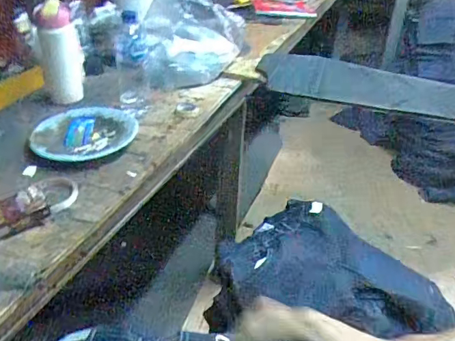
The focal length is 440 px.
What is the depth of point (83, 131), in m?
0.870
